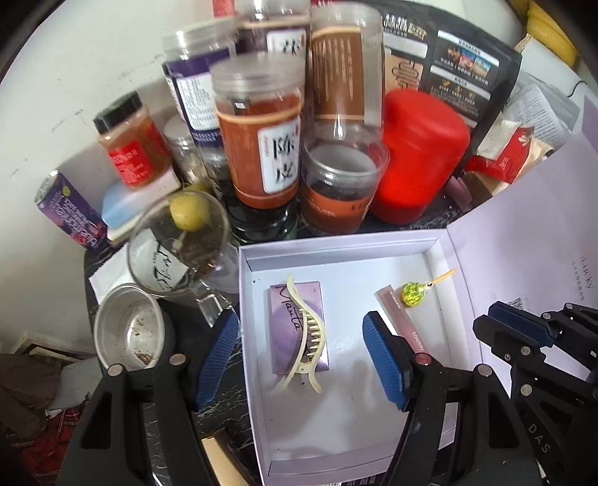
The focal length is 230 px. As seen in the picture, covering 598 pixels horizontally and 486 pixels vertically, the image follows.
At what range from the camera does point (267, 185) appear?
0.545 ft

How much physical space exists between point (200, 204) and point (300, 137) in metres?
0.14

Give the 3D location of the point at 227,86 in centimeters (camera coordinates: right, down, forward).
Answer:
(-4.0, -9.4, 10.0)

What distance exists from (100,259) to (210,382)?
318 mm

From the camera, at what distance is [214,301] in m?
0.15

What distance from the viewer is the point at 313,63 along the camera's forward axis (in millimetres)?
130

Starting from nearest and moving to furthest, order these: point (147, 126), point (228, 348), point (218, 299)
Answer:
1. point (228, 348)
2. point (218, 299)
3. point (147, 126)

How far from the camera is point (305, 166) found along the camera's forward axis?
0.19 m

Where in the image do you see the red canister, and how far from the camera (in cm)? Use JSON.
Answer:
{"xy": [419, 157], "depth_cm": 18.0}

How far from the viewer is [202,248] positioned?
0.25 m

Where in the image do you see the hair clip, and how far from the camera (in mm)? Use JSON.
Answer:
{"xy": [307, 329], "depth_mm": 194}

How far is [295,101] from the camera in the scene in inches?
4.67

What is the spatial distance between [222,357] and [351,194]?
16.6cm

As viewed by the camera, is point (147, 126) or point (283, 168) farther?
point (147, 126)

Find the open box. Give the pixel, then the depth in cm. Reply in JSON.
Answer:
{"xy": [441, 243], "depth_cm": 22.4}

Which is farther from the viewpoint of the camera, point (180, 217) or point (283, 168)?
point (180, 217)

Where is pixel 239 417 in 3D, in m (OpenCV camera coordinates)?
(-0.060, 0.166, 0.184)

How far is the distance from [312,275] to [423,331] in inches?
5.65

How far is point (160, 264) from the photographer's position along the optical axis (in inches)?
7.27

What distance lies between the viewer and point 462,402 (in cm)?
5.7
